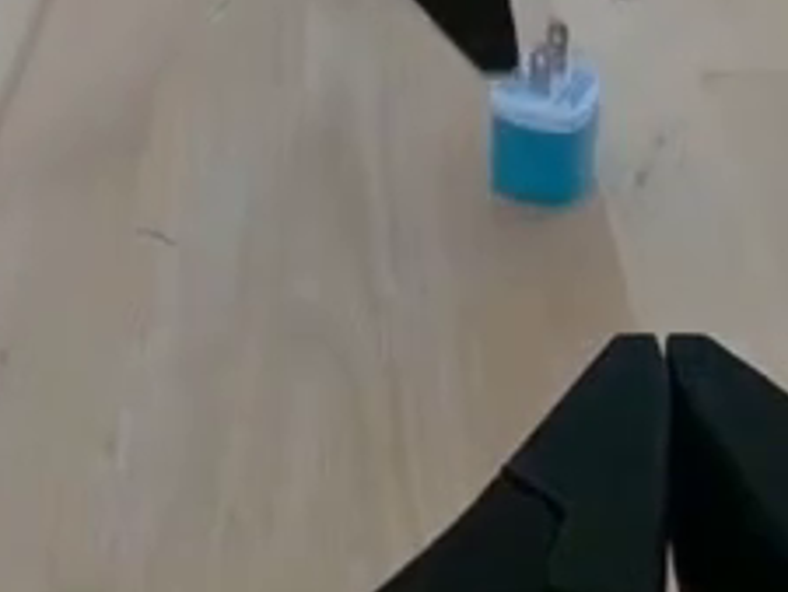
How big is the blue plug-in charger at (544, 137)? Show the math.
Physical span: about 4.8 cm
Opposite edges: (544, 43), (544, 204)
Span in pixels = 204 - 43 = 161 px
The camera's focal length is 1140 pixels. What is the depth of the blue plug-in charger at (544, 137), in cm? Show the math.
Distance = focal length * physical span / span in pixels = 1140 * 4.8 / 161 = 34.0 cm
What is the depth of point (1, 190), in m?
0.342
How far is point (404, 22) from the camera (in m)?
0.426
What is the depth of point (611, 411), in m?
0.086
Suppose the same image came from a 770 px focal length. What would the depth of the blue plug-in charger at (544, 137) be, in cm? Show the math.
Distance = focal length * physical span / span in pixels = 770 * 4.8 / 161 = 23.0 cm
